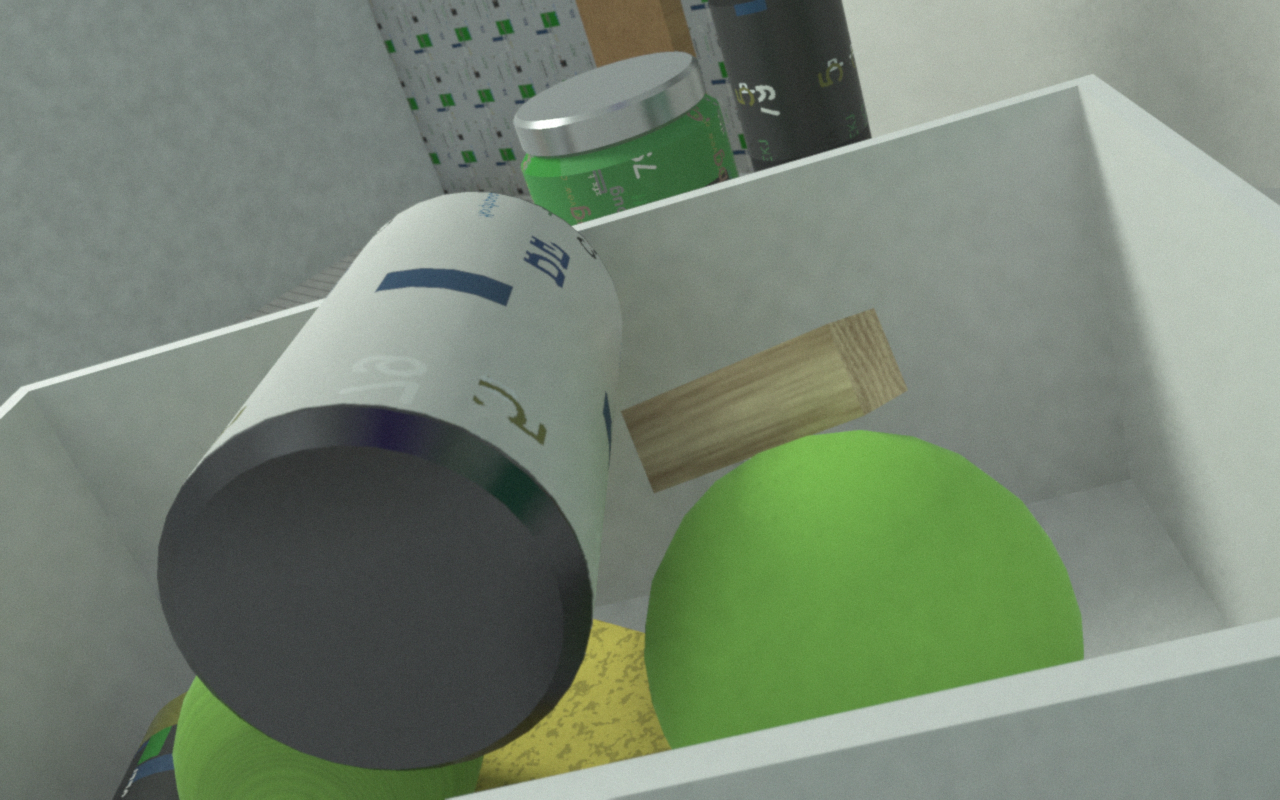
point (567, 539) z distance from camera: 17.2 cm
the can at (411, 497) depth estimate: 16.6 cm
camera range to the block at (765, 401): 22.2 cm
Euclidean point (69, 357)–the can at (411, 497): 378.5 cm
